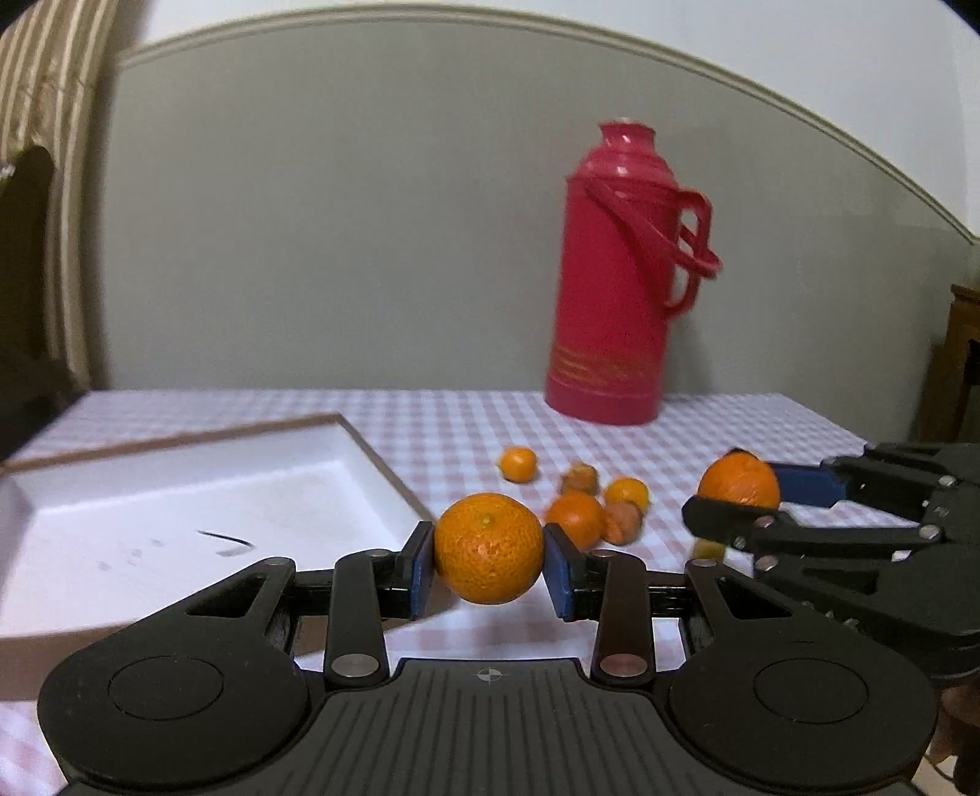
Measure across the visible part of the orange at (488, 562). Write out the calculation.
Physical size ~ 3.5 cm
Edges: (488, 493), (488, 604)
Size in pixels = 604 - 493 = 111 px
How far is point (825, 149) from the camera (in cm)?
58.1
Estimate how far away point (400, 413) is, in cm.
51.9
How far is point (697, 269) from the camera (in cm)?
42.7
